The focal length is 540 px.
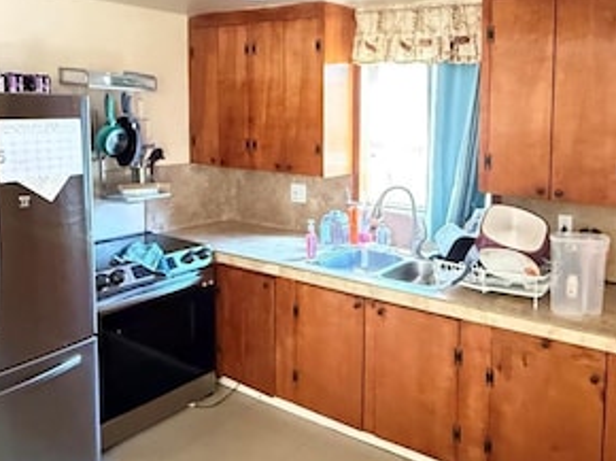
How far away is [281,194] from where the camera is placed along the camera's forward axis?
3.74 metres

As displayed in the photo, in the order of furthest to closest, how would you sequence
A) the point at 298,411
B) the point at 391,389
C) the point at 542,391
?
the point at 298,411 → the point at 391,389 → the point at 542,391

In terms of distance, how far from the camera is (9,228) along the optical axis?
2301 mm

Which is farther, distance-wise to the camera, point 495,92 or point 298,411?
point 298,411

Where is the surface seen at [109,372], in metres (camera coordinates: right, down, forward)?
(-0.88, 0.63, 2.88)

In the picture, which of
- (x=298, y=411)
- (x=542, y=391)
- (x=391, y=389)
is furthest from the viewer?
(x=298, y=411)

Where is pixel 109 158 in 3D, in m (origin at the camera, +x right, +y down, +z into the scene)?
(-1.07, -0.44, 3.29)

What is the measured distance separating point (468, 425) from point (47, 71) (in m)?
2.76

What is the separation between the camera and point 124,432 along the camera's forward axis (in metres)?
3.02

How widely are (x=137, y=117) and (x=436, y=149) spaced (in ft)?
5.77

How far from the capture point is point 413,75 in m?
3.09

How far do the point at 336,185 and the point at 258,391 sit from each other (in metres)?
1.26

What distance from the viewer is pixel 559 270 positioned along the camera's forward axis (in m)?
2.08

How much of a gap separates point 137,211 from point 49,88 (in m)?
0.91

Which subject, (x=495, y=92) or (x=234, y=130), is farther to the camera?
(x=234, y=130)

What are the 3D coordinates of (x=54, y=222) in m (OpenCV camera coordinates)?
(-0.98, -0.06, 2.42)

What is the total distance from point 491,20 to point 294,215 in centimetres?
191

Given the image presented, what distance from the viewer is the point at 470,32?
100 inches

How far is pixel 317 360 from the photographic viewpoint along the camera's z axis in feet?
9.58

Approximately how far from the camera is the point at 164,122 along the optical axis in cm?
362

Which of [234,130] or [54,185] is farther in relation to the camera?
[234,130]

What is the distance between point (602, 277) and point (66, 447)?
7.66 ft

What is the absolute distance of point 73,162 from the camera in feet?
8.05
